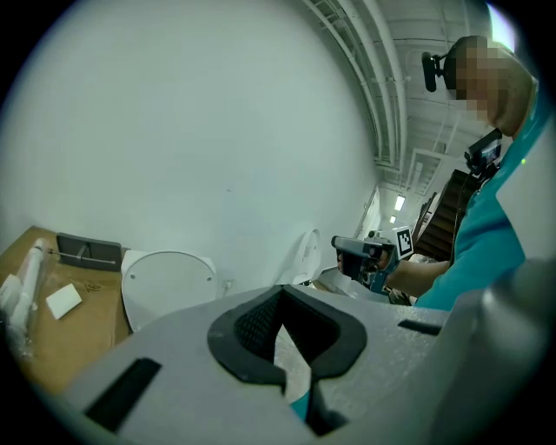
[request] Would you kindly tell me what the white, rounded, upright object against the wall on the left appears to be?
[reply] It appears to be a raised toilet seat or lid.
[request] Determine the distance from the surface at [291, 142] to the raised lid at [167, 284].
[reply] Roughly 95.6 cm.
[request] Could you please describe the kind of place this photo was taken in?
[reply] It looks like an indoor space with a large plain pale wall and a high ceiling with exposed pipes or beams.
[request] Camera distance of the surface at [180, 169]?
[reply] Its depth is about 45.5 cm.
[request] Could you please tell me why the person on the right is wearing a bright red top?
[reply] The person's top is actually teal, not red.
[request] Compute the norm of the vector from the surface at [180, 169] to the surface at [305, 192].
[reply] I get 84.1 cm.
